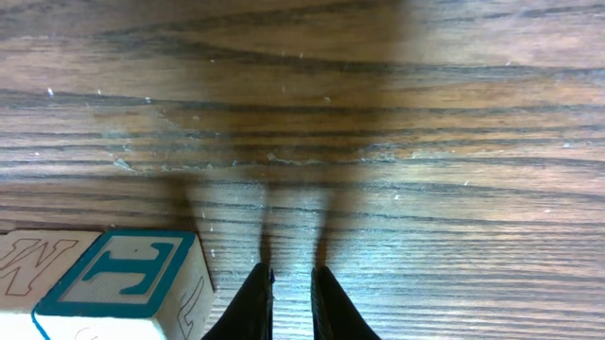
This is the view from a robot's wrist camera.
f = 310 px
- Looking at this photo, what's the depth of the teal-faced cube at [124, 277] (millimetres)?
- 81 mm from the camera.
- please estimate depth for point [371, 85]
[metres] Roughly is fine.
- Point [371, 85] sits about 0.07 m away.
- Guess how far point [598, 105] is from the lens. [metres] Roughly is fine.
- Around 0.07 m.
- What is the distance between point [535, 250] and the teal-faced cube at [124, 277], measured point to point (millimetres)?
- It comes to 117 mm.
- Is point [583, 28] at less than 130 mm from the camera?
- yes
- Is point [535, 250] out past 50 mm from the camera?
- yes
